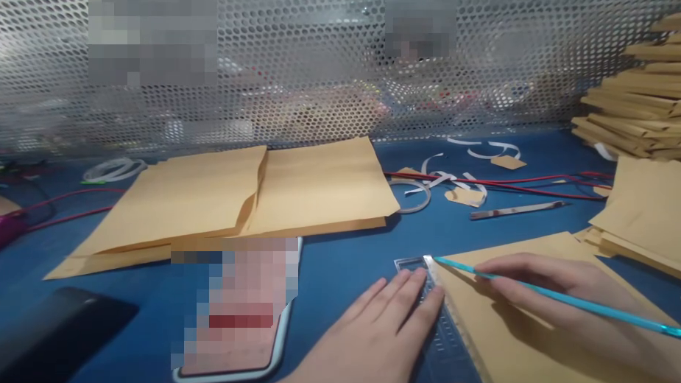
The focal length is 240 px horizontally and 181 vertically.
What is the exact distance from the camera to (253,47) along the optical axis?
569 millimetres

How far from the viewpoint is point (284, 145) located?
0.522 meters

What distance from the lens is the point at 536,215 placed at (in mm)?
270

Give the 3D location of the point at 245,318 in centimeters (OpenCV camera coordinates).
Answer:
(-9.5, 17.3, 26.1)

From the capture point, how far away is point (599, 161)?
325mm

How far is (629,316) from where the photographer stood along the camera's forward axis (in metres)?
0.126

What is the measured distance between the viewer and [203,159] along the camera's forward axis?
48.9cm

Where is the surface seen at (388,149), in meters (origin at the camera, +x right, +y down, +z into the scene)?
(0.099, -0.113, 0.468)

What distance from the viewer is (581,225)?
24.6 centimetres

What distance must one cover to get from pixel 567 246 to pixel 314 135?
48.0cm

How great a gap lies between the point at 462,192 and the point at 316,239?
0.225 metres

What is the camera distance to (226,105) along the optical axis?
0.615 m

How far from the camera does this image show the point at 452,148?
435 millimetres

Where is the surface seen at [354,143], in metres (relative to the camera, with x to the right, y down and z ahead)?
(0.029, -0.126, 0.465)

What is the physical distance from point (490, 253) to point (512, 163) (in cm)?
23.4
